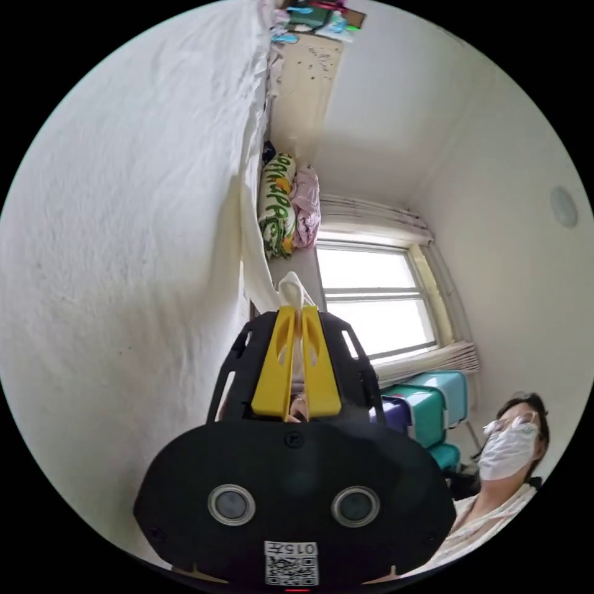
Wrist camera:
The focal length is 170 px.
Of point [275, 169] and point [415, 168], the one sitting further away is point [415, 168].
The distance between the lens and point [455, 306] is 1.79 meters.
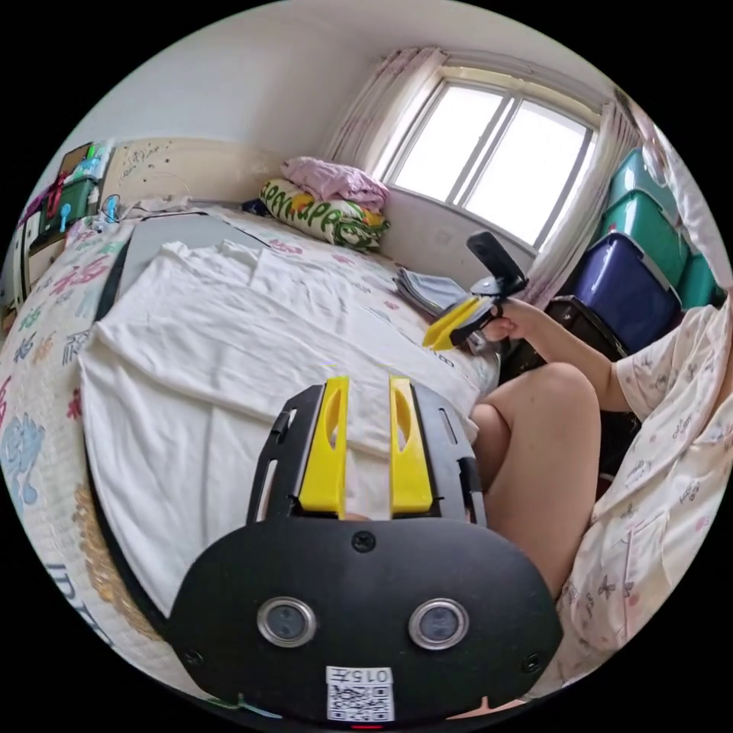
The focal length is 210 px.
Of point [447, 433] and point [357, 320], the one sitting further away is point [357, 320].
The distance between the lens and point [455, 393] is 0.42 meters.
